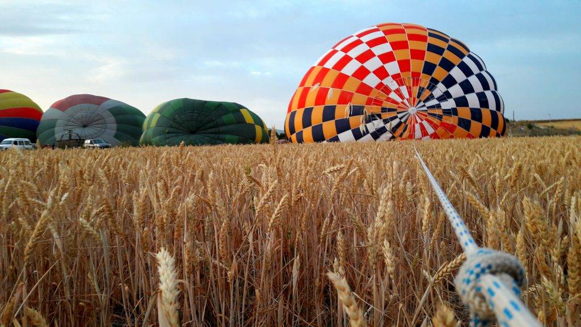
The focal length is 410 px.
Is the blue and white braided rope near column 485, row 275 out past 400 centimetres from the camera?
No

